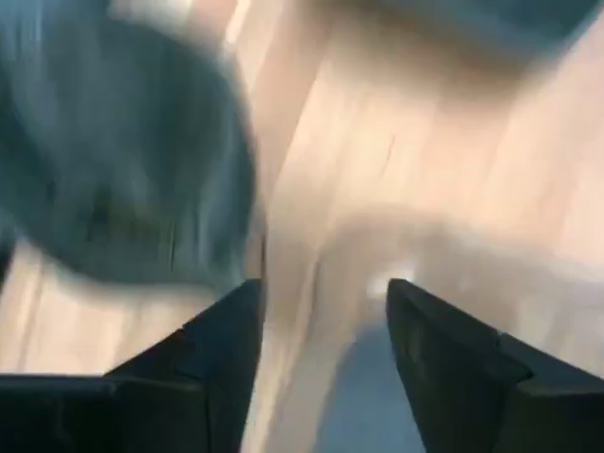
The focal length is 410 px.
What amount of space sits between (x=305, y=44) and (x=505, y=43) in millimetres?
147

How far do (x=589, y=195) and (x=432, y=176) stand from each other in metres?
0.09

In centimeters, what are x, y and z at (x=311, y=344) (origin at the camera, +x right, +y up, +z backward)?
(0.6, -8.6, -29.6)

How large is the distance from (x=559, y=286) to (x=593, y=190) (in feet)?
0.21

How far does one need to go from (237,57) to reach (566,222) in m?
0.28

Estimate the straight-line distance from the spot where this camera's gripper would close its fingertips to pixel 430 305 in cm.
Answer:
3.0

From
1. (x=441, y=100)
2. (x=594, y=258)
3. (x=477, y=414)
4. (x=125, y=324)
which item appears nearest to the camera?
(x=477, y=414)

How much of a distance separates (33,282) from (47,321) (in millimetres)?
42

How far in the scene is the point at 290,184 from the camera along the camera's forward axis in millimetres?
319

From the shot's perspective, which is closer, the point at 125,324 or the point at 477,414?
the point at 477,414

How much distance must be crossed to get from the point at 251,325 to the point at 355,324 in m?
0.21

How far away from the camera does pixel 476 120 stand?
28.8 cm

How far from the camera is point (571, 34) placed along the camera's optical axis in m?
0.28

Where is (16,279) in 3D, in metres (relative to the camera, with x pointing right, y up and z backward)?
(-0.280, -0.052, -0.381)

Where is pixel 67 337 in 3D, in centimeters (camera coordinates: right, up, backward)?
(-21.3, -10.1, -35.4)

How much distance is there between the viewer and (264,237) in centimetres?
31.7

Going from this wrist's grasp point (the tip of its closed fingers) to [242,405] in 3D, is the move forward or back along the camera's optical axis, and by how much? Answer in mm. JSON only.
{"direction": "back", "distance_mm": 27}

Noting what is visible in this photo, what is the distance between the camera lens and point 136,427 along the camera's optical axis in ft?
0.11

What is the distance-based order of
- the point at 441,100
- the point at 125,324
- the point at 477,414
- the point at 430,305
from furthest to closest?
the point at 125,324 > the point at 441,100 > the point at 430,305 > the point at 477,414

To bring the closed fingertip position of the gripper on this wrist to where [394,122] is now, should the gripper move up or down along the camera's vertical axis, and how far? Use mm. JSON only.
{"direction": "up", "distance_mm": 96}

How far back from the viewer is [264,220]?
320mm

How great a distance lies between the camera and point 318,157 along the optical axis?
315 mm

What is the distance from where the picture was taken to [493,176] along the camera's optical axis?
279mm

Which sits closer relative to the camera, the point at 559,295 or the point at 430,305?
the point at 430,305

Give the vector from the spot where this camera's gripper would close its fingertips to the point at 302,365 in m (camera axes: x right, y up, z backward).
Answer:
(-0.004, -0.081, -0.186)

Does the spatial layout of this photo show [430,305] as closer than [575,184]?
Yes

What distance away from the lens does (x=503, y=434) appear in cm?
5.6
